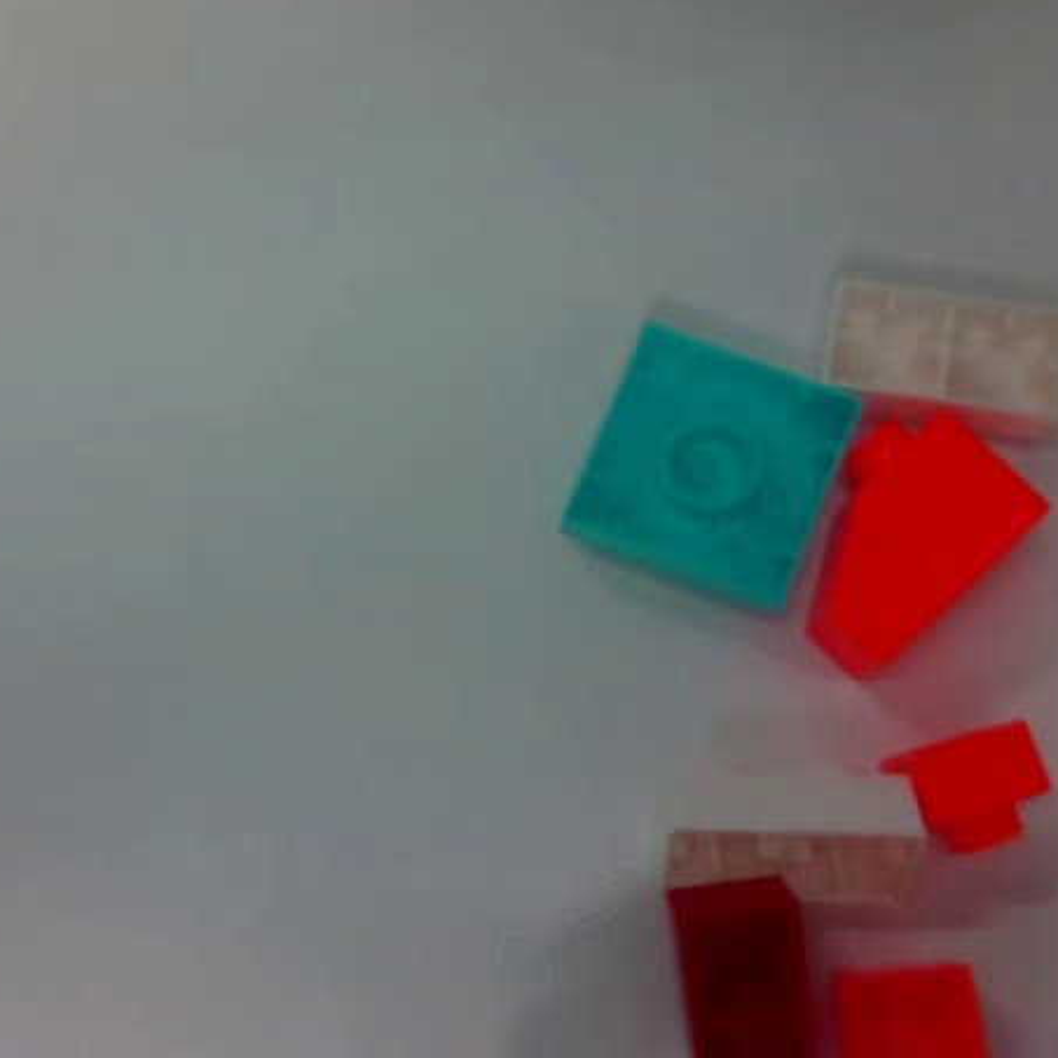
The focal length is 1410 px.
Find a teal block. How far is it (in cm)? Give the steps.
Position in the image: (703, 485)
Edge pixels: (606, 425), (820, 506)
Apparent span = √((820 − 606)² + (506 − 425)²) = 229 px
True span ≈ 3.1 cm
Depth = focal length × true span ÷ apparent span = 1410 × 3.1 ÷ 229 = 19.1 cm
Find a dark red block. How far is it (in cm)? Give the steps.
Position in the image: (740, 930)
Edge pixels: (681, 981), (806, 964)
Apparent span = √((806 − 681)² + (981 − 964)²) = 126 px
True span ≈ 1.5 cm
Depth = focal length × true span ÷ apparent span = 1410 × 1.5 ÷ 126 = 16.8 cm
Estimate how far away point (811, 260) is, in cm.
21.2
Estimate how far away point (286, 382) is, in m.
0.215
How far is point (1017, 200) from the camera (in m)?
0.211
